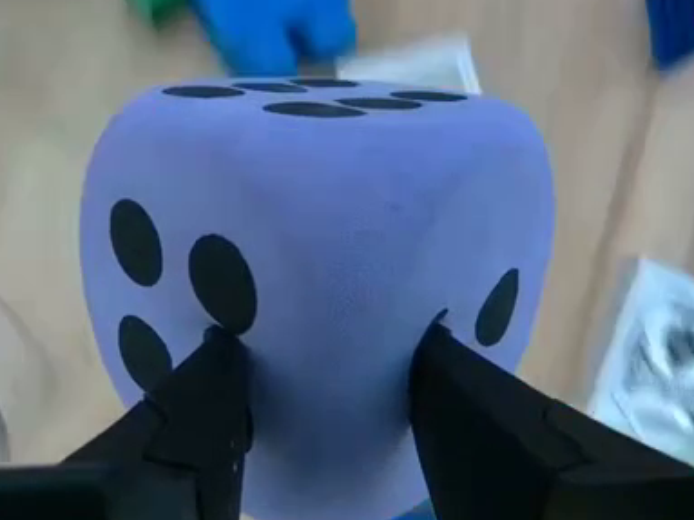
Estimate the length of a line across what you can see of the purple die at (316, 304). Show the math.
Physical size ≈ 9.6 cm
Opposite edges: (84, 288), (534, 320)
Size in pixels = √((534 - 84)² + (320 - 288)²) = 451 px
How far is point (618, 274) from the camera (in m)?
0.294
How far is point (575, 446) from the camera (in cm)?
6.2
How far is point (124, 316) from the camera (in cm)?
11.6
